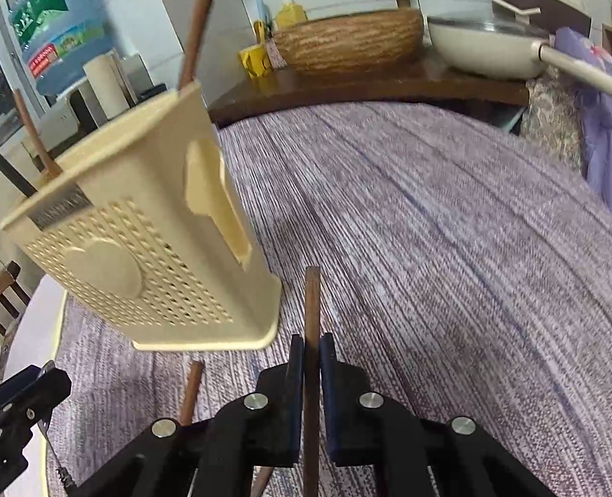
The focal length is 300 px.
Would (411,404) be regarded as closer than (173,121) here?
No

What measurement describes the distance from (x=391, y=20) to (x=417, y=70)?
0.130 meters

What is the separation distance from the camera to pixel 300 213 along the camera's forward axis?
0.280 m

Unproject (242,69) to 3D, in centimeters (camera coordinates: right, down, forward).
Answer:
(-21.4, -60.7, 86.2)

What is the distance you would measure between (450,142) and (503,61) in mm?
321

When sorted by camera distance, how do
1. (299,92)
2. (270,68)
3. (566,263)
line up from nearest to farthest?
(566,263) → (299,92) → (270,68)

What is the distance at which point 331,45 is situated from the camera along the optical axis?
1.715ft

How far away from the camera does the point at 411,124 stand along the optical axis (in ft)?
1.182

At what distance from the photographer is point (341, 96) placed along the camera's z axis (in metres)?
0.569

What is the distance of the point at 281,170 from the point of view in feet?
1.140

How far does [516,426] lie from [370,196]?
225 mm

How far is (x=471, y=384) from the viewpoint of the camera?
139 millimetres

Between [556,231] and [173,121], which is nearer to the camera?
[173,121]

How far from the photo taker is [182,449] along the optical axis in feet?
0.198

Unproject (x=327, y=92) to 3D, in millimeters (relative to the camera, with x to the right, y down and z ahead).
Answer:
(45, -332, 573)

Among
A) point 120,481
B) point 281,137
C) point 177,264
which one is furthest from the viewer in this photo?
point 281,137

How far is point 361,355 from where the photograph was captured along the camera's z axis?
17.1 centimetres

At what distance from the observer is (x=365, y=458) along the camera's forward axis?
0.062 meters

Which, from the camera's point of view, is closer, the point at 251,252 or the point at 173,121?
the point at 173,121

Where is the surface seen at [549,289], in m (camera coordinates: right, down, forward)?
(0.173, 0.026, 0.159)

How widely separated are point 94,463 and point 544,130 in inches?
33.02

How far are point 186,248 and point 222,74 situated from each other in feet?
2.894

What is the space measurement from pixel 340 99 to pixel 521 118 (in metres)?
0.389
